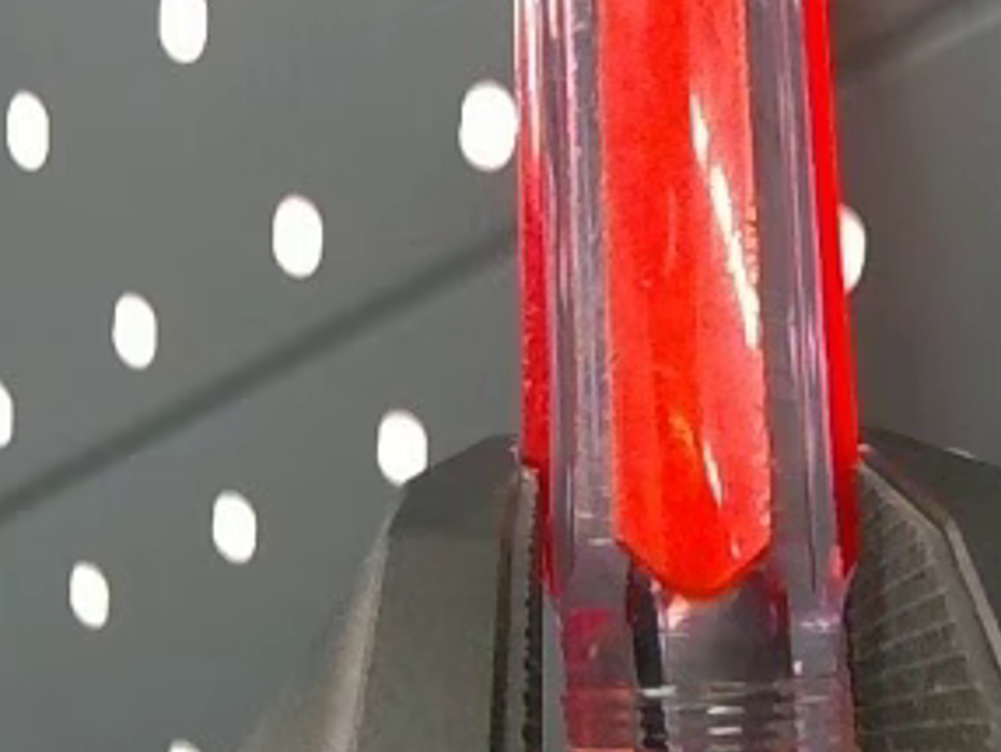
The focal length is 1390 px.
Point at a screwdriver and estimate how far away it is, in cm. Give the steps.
Location: (691, 403)
Endpoints: (523, 453), (855, 438)
Size in pixels = sqrt((855 - 523)^2 + (453 - 438)^2) = 332 px
Physical size: about 2.3 cm
Distance = focal length * physical size / size in pixels = 1390 * 2.3 / 332 = 9.6 cm
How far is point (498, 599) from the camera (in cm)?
7.7
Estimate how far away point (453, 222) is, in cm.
13.1
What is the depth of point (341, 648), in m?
0.073
